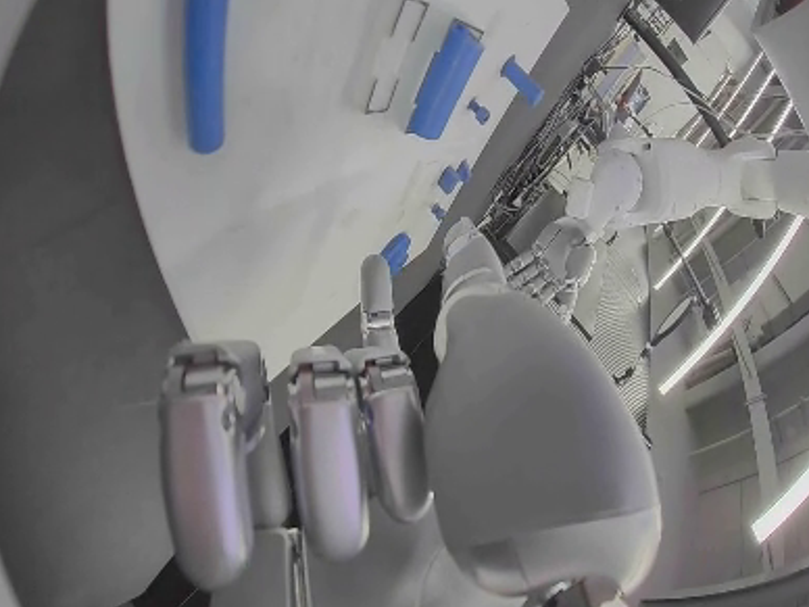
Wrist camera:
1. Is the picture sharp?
Not very; it looks somewhat soft and grainy, with fine details blurred.
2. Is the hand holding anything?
No, the robot hand doesn't appear to be holding anything.
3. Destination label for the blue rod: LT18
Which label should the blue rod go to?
LT18
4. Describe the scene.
A silvery robot hand reaches toward a white tabletop with several blue objects on it, including a long rod and some smaller pieces. Another white robotic arm and hand can be seen on the right. Behind it is an indoor workspace with cables and bright strip lights.
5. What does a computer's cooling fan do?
It moves air over hot parts to keep them from overheating.
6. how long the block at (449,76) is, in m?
Roughly 0.064 m.
